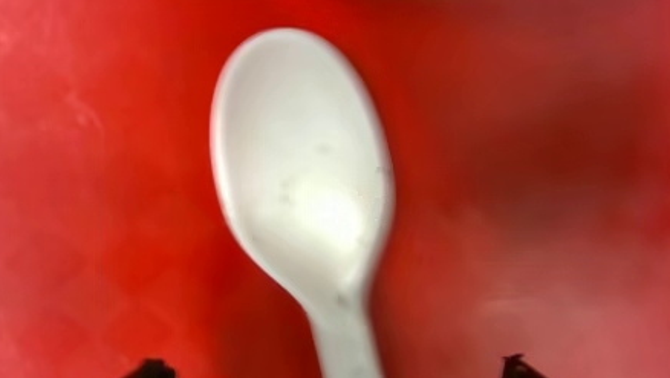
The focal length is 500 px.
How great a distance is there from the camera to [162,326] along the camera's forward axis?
0.112 meters

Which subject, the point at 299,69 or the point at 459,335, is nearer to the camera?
the point at 299,69

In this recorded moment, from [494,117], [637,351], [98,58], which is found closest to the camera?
[98,58]

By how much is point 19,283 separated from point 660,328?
17.0cm

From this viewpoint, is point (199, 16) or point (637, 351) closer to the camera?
point (199, 16)

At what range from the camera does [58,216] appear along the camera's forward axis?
0.100m

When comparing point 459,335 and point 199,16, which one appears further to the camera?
point 459,335

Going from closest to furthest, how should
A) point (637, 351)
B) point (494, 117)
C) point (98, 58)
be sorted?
point (98, 58) < point (494, 117) < point (637, 351)

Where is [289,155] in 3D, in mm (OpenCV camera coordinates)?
(-9, -6, 97)

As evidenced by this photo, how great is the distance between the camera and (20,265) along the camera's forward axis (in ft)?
0.334

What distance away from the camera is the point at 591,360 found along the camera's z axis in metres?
0.143

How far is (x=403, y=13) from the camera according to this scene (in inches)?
4.04

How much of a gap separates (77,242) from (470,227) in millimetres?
89

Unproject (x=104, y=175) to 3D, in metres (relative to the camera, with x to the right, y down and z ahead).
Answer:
(-0.046, -0.003, 0.100)

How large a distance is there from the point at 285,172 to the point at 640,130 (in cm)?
9.0

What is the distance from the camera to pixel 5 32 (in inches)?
3.52

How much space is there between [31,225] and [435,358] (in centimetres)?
10.1

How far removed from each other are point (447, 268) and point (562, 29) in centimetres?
6.1

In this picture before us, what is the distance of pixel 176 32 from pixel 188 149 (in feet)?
0.074

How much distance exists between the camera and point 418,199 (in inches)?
4.56

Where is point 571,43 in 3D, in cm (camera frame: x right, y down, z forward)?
(5.3, -3.3, 11.2)

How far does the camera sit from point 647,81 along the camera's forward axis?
0.392 feet

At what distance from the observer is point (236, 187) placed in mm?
96
